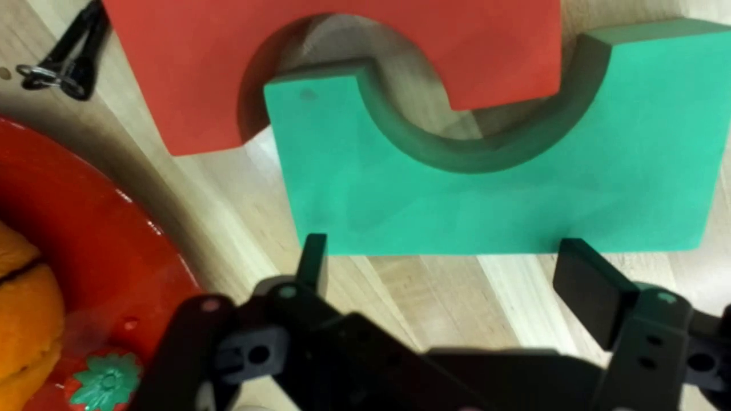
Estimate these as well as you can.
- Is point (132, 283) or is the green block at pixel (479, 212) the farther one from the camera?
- Point (132, 283).
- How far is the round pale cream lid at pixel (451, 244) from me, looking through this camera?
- Round pale cream lid not found.
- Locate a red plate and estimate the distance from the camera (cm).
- (137, 252), 24.8 cm
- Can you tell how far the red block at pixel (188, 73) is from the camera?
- 15.7 cm.
